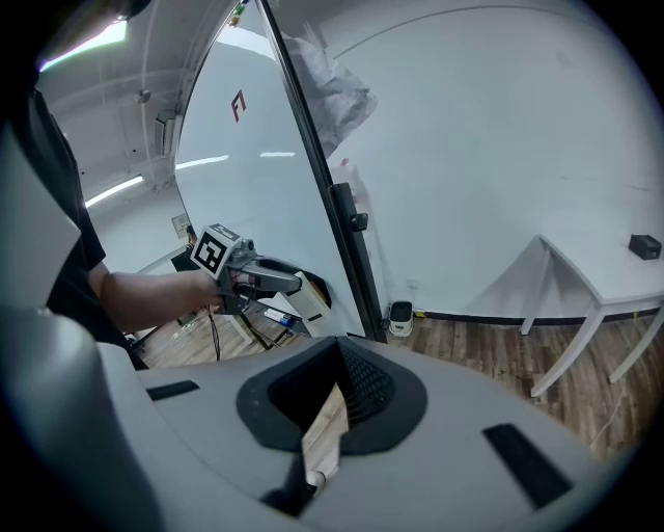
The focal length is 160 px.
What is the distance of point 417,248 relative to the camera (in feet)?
3.369

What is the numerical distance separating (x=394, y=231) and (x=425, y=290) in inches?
21.32

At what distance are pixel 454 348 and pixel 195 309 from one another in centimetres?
143.5

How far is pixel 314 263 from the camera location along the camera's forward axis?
30.8 cm

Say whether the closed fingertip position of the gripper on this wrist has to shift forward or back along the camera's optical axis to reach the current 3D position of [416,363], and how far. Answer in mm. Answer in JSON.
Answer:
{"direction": "back", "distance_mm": 38}

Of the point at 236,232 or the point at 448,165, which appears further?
the point at 448,165

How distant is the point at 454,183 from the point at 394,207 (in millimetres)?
404

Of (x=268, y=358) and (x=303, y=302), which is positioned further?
(x=303, y=302)

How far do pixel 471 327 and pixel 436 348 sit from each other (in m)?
0.360

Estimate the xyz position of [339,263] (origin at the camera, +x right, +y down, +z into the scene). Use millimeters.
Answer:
(9, 2, 274)

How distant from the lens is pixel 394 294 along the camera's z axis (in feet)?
4.310

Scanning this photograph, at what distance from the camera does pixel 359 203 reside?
1.098m

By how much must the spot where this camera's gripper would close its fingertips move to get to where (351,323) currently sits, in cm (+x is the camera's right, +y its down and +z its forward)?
(4.4, 8.5, 23.1)

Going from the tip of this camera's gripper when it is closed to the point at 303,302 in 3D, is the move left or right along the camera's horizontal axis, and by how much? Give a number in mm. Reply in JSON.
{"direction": "left", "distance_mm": 51}

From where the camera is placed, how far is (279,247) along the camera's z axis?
1.148 ft

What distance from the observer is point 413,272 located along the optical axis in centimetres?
112.7

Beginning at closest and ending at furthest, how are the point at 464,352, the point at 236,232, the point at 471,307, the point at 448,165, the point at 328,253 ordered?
the point at 328,253 < the point at 236,232 < the point at 448,165 < the point at 464,352 < the point at 471,307

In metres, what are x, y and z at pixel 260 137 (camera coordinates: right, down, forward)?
(-0.135, -0.229, 0.226)

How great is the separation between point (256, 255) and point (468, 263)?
1.199 meters

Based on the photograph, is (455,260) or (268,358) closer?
(268,358)

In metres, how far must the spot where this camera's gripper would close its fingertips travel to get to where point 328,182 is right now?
0.196

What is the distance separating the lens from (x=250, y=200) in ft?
1.073

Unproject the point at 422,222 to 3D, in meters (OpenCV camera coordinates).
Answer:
(0.578, -0.260, 0.931)

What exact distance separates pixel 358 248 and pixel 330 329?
19.3cm

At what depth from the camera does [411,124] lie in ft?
2.225

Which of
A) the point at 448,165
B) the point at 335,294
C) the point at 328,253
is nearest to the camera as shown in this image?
the point at 328,253

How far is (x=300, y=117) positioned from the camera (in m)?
0.174
